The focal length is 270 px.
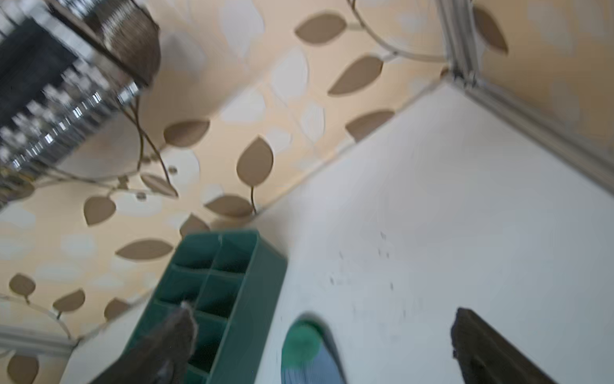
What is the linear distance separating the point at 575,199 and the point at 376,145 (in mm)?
280

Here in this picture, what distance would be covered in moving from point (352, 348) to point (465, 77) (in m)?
0.46

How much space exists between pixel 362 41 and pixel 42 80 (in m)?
0.40

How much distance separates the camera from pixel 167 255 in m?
0.67

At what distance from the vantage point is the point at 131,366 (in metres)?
0.07

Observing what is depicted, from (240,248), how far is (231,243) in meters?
0.02

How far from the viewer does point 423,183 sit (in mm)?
383

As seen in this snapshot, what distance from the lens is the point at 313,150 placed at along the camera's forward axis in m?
0.55

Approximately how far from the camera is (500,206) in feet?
1.00

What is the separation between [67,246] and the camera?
1.949ft

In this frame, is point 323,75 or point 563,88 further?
point 323,75

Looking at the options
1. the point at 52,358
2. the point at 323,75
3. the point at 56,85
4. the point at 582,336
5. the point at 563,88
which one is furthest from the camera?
the point at 52,358

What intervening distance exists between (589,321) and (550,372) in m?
0.05

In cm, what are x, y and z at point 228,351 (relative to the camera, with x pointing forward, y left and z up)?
(36.0, 9.9, -19.0)

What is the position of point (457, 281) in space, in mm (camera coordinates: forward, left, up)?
(297, -170, -94)

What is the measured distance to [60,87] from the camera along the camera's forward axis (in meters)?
0.26

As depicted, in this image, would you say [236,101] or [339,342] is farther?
[236,101]

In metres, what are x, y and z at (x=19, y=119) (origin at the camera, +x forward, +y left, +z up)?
(0.270, 0.277, 0.067)

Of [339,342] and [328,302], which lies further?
[328,302]

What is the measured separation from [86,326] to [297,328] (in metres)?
0.73

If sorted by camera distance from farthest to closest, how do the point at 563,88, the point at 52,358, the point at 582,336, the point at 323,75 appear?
the point at 52,358, the point at 323,75, the point at 563,88, the point at 582,336

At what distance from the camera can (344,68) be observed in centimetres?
45.1

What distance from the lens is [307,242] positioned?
0.46 metres
